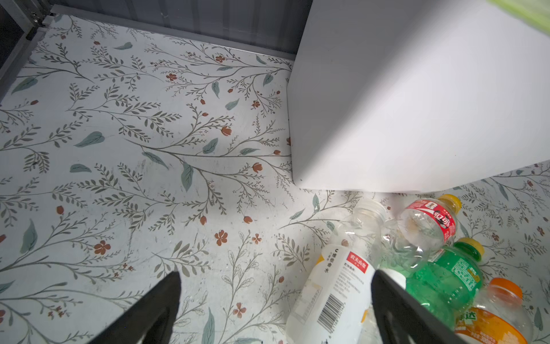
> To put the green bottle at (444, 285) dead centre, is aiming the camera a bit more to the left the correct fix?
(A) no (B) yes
A
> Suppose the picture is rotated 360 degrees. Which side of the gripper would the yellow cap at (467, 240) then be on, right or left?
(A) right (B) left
A
